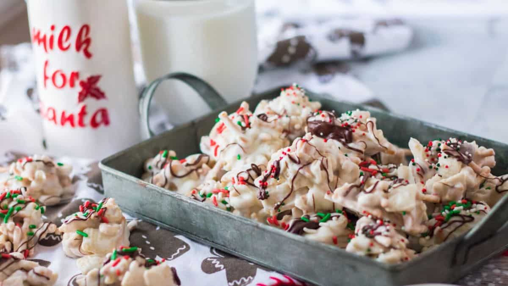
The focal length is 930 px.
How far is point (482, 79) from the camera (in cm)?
82.5
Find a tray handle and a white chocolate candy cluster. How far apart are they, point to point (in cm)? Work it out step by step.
Tray handle: pixel (185, 78), depth ≈ 64.7 cm
White chocolate candy cluster: pixel (126, 270), depth ≈ 47.0 cm
Gap across the image ≈ 11.0 cm
Depth gap = 64.7 - 47.0 = 17.7 cm
Total distance = √(gap across the image² + depth gap²) = √(11.0² + 17.7²) = 20.8 cm
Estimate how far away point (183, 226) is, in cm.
52.6
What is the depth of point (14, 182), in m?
0.578
